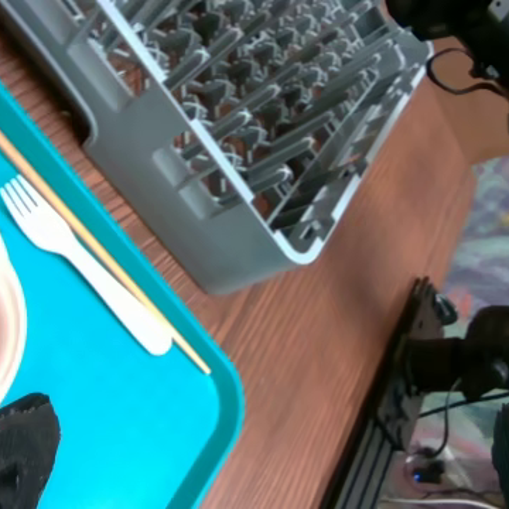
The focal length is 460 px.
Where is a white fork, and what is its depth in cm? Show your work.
Position in the image: (41, 224)
Opposite edges: (5, 186), (164, 352)
Size in pixels = sqrt((164 - 5)^2 + (352 - 186)^2) = 230 px
True size ≈ 15.8 cm
Distance = focal length * true size / size in pixels = 460 * 15.8 / 230 = 31.6 cm
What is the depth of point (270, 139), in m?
0.482
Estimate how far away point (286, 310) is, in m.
0.462
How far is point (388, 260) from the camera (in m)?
0.621
